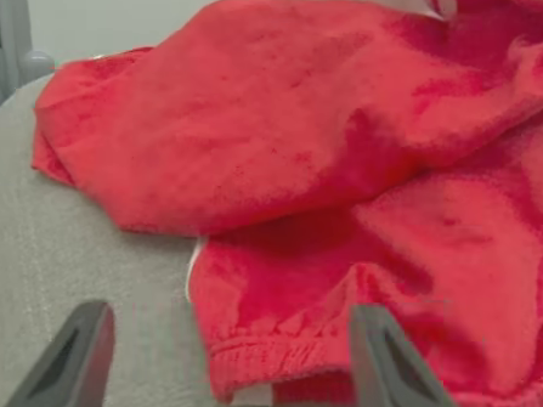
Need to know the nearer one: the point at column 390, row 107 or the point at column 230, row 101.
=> The point at column 390, row 107
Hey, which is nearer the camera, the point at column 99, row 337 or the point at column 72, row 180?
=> The point at column 99, row 337
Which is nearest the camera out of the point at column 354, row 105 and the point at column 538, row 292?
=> The point at column 538, row 292
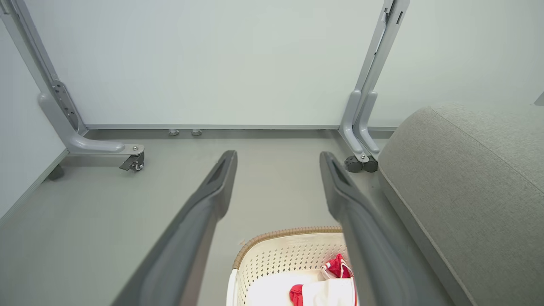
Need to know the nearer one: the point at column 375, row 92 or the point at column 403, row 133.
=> The point at column 403, row 133
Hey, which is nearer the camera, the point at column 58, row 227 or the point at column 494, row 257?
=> The point at column 494, row 257
